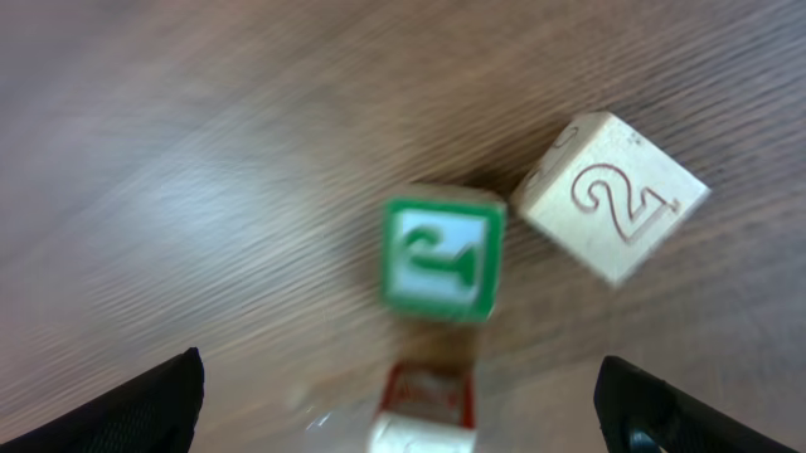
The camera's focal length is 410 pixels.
Relative to the TCP, is the green-faced cube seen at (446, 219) off to the right?
(a) No
(b) Yes
(b) Yes
How far is the green-faced cube from me, looking through this camera?
(a) 308 mm
(b) 101 mm
(c) 177 mm
(b) 101 mm
Determine, in the wrist camera frame, whether the TCP must shift up or down to point straight at the green-faced cube.
(a) down
(b) up
(b) up
